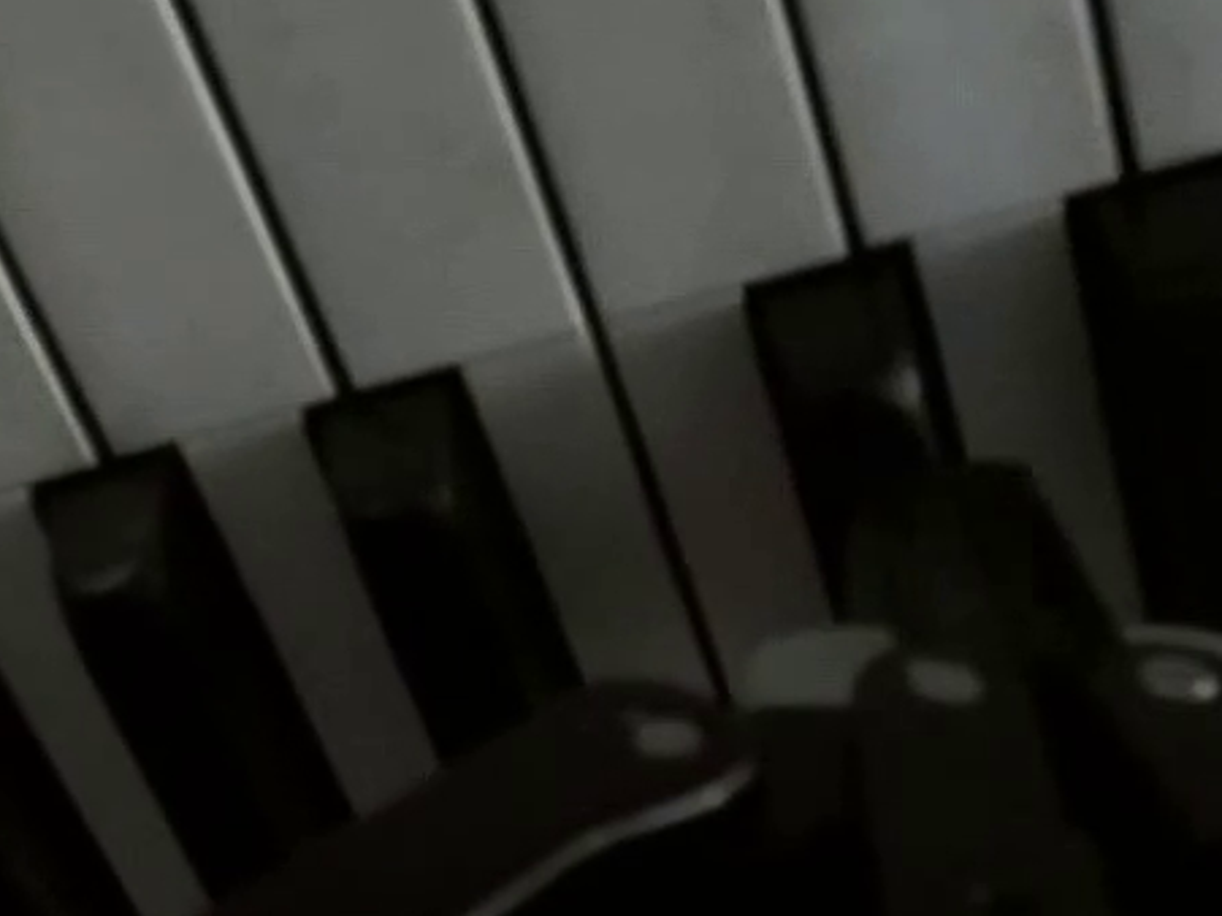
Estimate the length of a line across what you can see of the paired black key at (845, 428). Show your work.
Physical size ≈ 1.4 cm
Opposite edges: (783, 446), (945, 401)
Size in pixels = √((945 - 783)² + (446 - 401)²) = 168 px
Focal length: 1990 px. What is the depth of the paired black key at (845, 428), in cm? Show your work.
Distance from the camera = focal length × physical size / size in pixels = 1990 × 1.4 / 168 = 16.6 cm
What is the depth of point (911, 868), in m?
0.10
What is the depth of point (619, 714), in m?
0.12
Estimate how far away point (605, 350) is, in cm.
17.6
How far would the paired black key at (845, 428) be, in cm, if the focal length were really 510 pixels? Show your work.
Distance from the camera = focal length × physical size / size in pixels = 510 × 1.4 / 168 = 4.2 cm
